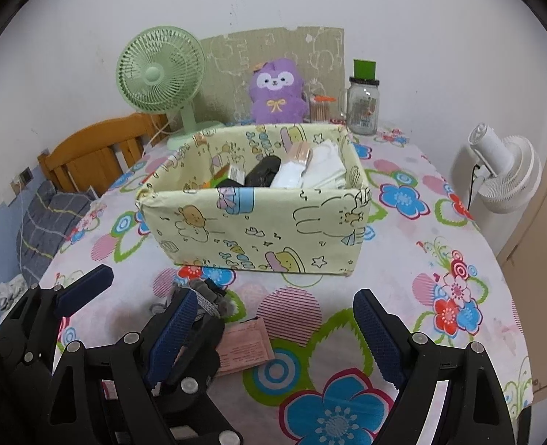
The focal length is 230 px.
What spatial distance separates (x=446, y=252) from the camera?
0.21 m

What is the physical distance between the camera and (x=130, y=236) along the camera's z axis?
0.28m

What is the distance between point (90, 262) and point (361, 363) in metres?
0.36

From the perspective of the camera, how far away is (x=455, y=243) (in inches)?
8.48

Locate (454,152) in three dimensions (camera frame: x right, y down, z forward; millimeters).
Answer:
(628, -253, 571)

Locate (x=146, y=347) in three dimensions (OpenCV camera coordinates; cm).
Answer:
(-4.7, 4.5, 6.3)

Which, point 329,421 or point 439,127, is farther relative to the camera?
point 439,127

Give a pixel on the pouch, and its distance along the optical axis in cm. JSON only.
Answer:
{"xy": [211, 295], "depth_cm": 16.7}

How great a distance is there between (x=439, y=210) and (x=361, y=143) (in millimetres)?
239

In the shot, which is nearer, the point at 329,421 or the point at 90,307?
the point at 329,421

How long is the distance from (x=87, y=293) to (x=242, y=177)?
17.8 centimetres

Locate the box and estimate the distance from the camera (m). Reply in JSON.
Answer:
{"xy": [255, 228], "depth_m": 0.173}

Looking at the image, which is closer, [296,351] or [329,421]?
[329,421]

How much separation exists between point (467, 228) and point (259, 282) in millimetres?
292

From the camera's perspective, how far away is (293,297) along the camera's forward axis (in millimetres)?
195

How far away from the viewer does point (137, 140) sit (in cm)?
66.2

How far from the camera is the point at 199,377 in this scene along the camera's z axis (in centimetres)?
7.6

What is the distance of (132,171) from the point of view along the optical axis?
1.519ft

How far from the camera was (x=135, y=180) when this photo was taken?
420 millimetres
